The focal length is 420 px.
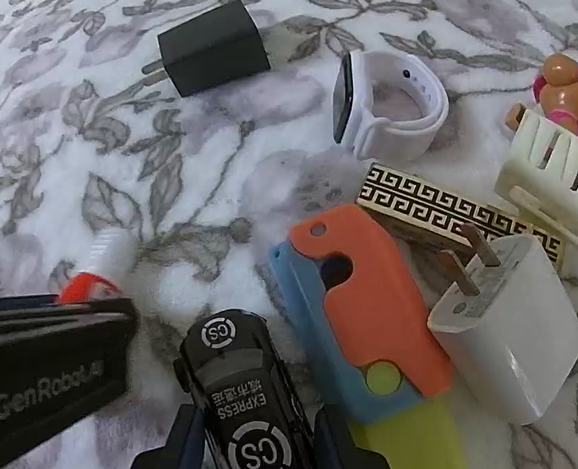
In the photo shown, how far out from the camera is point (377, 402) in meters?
0.11

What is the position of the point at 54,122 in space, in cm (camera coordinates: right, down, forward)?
(-14.1, -7.5, 22.5)

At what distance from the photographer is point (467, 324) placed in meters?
0.10

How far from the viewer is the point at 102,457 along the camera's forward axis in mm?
128

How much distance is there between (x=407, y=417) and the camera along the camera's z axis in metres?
0.11

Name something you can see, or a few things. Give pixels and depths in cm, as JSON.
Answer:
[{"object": "black toy car", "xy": [252, 420], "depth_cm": 10.1}]

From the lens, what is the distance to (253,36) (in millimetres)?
192

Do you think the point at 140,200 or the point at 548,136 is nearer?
the point at 548,136

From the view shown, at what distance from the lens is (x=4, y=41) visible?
1.057 feet

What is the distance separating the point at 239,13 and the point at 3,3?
44.2 cm

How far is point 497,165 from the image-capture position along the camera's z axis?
167 mm

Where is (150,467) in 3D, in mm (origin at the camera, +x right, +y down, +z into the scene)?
(-31, 51, 79)

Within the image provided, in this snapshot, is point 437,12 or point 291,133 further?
point 437,12

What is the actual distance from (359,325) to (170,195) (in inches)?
4.07

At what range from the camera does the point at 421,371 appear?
0.372 feet

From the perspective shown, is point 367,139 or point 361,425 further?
point 367,139

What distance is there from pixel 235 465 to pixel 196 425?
1.5 cm

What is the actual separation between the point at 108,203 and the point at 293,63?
0.12 m
